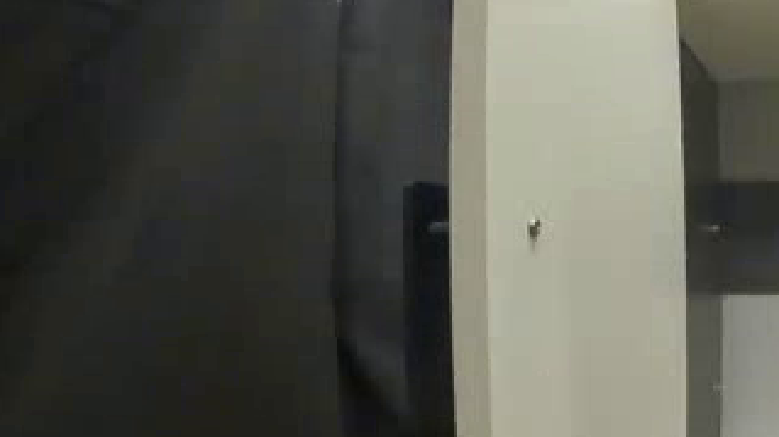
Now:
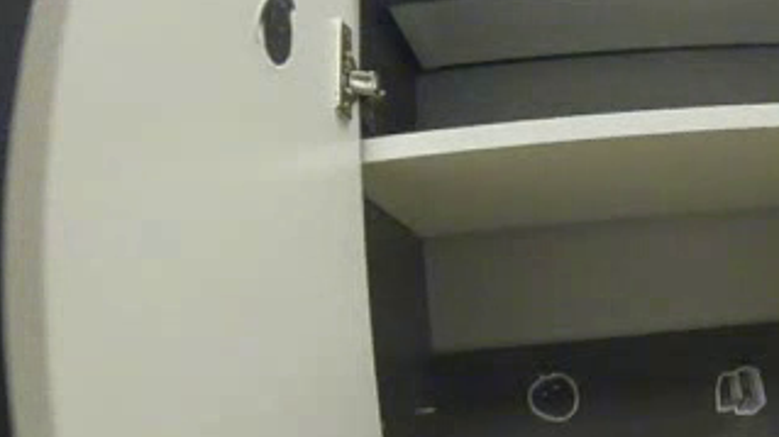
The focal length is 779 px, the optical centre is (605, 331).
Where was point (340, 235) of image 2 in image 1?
[661, 58]
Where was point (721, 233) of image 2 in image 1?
out of view
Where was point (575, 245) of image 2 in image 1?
out of view
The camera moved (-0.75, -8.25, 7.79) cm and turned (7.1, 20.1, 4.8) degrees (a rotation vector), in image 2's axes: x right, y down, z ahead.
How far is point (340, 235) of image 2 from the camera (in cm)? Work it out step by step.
In image 1: (661, 58)
Lens distortion: too large to triangulate
Estimated depth ≈ 35.9 cm
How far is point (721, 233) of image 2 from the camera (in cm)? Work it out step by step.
In image 1: out of view, so can't triangulate
Estimated depth ≈ 67.3 cm
